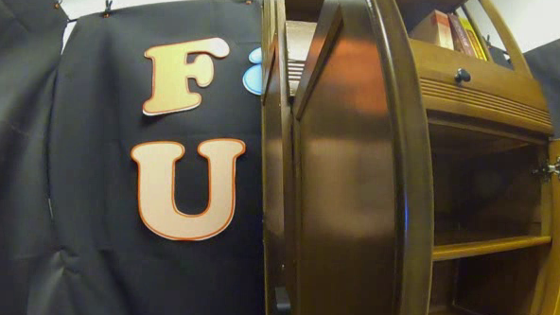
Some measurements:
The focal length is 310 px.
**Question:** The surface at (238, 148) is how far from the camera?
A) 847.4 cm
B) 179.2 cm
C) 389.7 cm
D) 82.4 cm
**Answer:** D)

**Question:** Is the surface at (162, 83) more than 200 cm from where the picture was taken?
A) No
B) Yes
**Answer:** A)

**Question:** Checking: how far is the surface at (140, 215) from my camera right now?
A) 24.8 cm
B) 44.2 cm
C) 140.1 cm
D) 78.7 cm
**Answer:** D)

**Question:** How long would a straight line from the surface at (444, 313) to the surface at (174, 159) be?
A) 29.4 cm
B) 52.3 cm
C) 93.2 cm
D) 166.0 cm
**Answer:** C)

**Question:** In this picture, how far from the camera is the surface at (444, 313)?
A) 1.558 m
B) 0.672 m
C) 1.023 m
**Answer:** B)

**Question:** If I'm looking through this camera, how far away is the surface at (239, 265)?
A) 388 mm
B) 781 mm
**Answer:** B)

